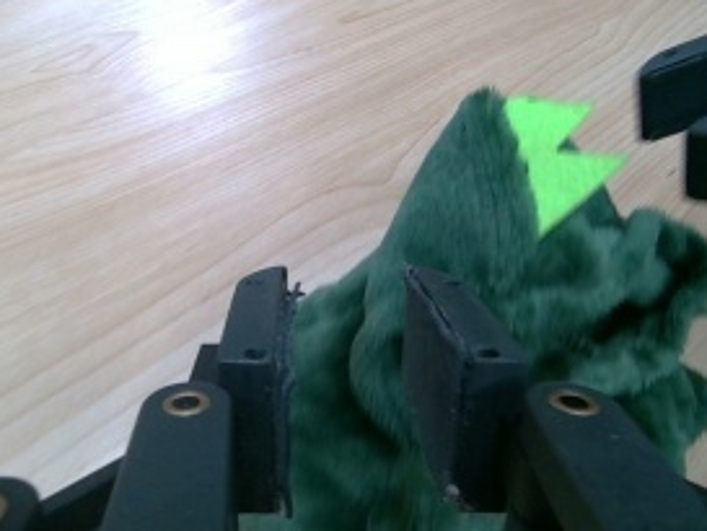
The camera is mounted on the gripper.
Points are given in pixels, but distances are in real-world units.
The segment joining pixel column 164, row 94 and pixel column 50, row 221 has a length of 93 mm.
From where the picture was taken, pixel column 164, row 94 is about 279 mm away.
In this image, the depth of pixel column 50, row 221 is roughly 224 mm.
